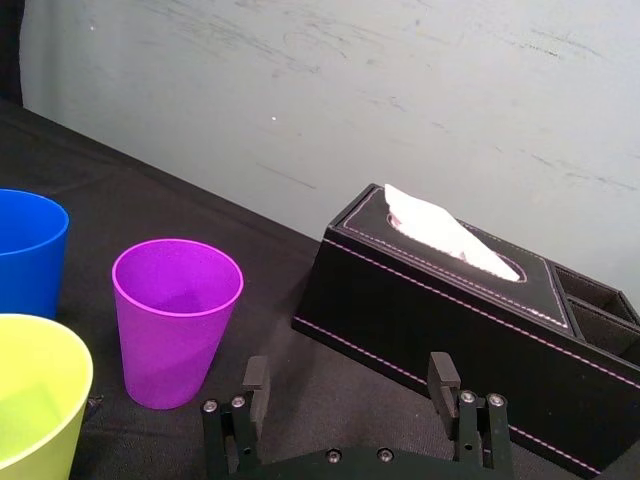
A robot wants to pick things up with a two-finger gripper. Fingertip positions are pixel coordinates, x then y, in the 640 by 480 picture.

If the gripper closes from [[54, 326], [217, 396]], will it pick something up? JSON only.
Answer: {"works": false, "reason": "slips"}

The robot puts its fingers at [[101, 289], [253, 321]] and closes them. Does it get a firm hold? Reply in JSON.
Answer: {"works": true}

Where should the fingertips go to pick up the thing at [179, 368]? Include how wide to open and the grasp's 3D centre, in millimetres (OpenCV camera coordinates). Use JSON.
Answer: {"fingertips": [[88, 309], [252, 323]], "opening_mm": 85, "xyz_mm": [-81, 38, 214]}

